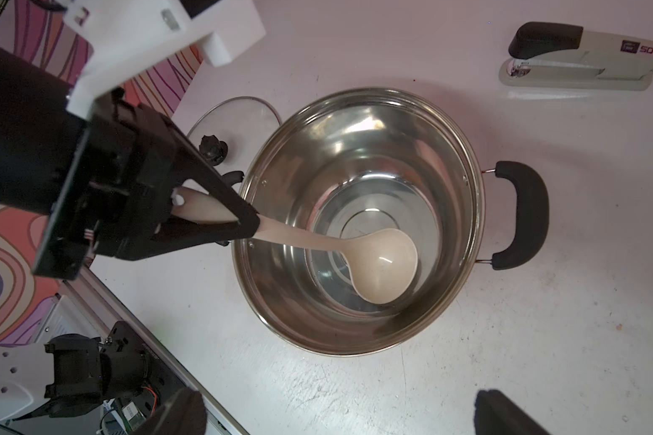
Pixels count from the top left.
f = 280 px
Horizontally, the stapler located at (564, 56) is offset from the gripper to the right.
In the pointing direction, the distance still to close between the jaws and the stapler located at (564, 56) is thirty-one centimetres.
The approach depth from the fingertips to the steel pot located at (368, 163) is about thirty-four centimetres.
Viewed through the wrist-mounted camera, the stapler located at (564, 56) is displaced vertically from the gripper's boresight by twelve centimetres up.
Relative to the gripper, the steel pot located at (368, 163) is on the right.
